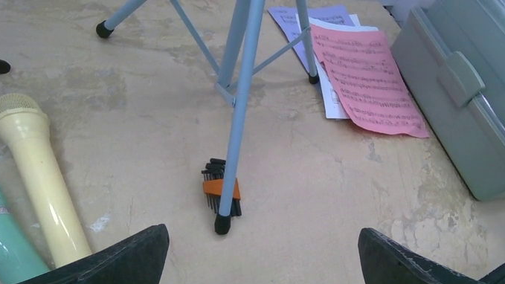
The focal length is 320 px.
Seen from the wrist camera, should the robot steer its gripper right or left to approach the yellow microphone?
left
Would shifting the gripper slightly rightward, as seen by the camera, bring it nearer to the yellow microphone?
no
